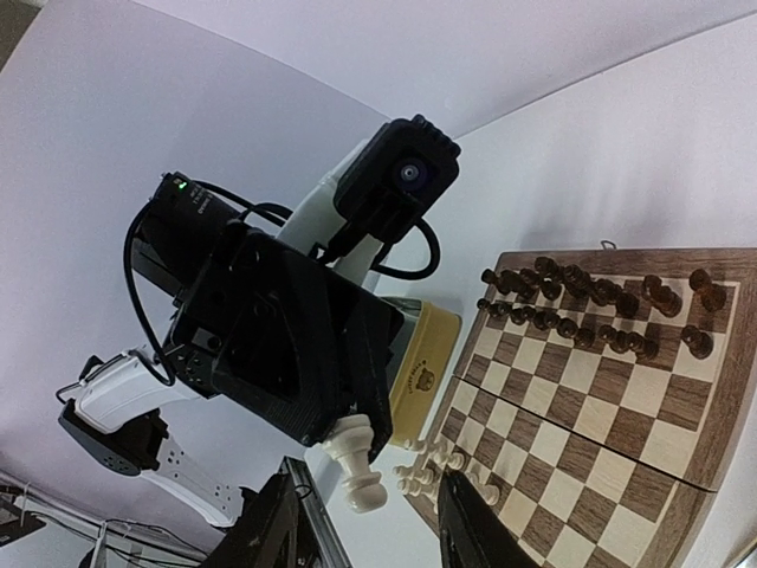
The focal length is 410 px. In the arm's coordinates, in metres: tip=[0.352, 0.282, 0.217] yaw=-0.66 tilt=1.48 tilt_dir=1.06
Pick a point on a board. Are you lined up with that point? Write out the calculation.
Board: pixel (580, 505)
Where the gripper would land, going straight down: (675, 520)
Gap right in the image ≈ -0.058 m
Gap up in the image ≈ 0.042 m
Image right, in the arm's axes = (cos(yaw), sin(yaw)) = (cos(-0.66), sin(-0.66)) = (0.790, -0.613)
Image up, in the arm's axes = (-sin(yaw), cos(yaw)) = (0.613, 0.790)
Move = gap right * image right + gap up * image up = -0.058 * (0.790, -0.613) + 0.042 * (0.613, 0.790) = (-0.020, 0.069) m
Target = tip + move = (0.352, 0.282) + (-0.020, 0.069) = (0.332, 0.351) m
Distance to move = sqrt((-0.020)^2 + 0.069^2) = 0.072 m
Lined up (within 0.02 m)? 0.072 >= 0.02, so no
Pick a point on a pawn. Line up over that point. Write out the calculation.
Pawn: pixel (700, 346)
Where the gripper would land, going straight down: (675, 520)
Gap right in the image ≈ 0.064 m
Gap up in the image ≈ 0.075 m
Image right, in the arm's axes = (cos(yaw), sin(yaw)) = (cos(-0.66), sin(-0.66)) = (0.790, -0.613)
Image up, in the arm's axes = (-sin(yaw), cos(yaw)) = (0.613, 0.790)
Move = gap right * image right + gap up * image up = 0.064 * (0.790, -0.613) + 0.075 * (0.613, 0.790) = (0.097, 0.020) m
Target = tip + move = (0.352, 0.282) + (0.097, 0.020) = (0.449, 0.302) m
Distance to move = sqrt(0.097^2 + 0.020^2) = 0.099 m
Lined up to begin with (within 0.02 m)? 0.099 >= 0.02, so no
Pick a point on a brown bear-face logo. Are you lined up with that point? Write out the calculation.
Brown bear-face logo: pixel (427, 379)
Where the gripper would land, going straight down: (675, 520)
Gap right in the image ≈ -0.199 m
Gap up in the image ≈ 0.267 m
Image right, in the arm's axes = (cos(yaw), sin(yaw)) = (cos(-0.66), sin(-0.66)) = (0.790, -0.613)
Image up, in the arm's axes = (-sin(yaw), cos(yaw)) = (0.613, 0.790)
Move = gap right * image right + gap up * image up = -0.199 * (0.790, -0.613) + 0.267 * (0.613, 0.790) = (0.006, 0.333) m
Target = tip + move = (0.352, 0.282) + (0.006, 0.333) = (0.358, 0.615) m
Distance to move = sqrt(0.006^2 + 0.333^2) = 0.333 m
Lined up (within 0.02 m)? 0.333 >= 0.02, so no
